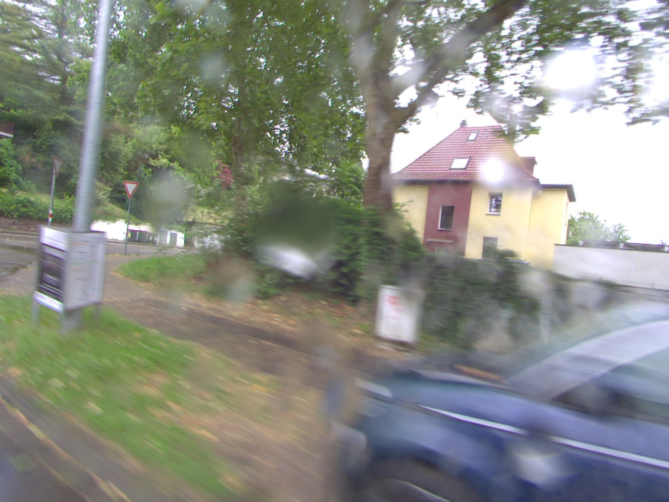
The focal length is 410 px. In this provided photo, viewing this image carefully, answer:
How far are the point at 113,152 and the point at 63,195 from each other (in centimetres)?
1010

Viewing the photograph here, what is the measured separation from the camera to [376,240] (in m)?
8.22

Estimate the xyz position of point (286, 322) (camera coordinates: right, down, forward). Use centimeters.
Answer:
(-91, 133, 805)

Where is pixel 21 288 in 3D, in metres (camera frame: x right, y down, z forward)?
(-6.04, 0.70, 8.37)

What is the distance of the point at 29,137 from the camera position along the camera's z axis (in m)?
39.1

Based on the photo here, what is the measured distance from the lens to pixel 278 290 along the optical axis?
9.87 metres

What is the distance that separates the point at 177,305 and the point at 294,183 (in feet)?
11.7

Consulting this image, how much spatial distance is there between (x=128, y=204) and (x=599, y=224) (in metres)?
47.5

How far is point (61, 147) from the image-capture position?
36.0 m

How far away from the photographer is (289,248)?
1010 centimetres

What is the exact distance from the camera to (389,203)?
8287 millimetres

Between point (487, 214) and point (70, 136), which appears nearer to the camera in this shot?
point (487, 214)

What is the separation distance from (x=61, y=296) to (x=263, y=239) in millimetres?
6175

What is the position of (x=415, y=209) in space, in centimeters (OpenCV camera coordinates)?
(610, -295, 3056)

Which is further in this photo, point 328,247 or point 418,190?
point 418,190

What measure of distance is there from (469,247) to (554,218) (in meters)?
5.59

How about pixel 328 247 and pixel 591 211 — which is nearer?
pixel 328 247

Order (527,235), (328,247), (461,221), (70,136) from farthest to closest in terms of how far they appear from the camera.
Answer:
(70,136) > (461,221) > (527,235) > (328,247)

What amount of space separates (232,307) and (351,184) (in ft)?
29.8

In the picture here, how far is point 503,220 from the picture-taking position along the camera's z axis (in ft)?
88.7

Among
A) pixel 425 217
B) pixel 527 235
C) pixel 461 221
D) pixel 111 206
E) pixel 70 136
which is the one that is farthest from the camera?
pixel 70 136

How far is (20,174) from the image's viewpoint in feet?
110

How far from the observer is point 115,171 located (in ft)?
150
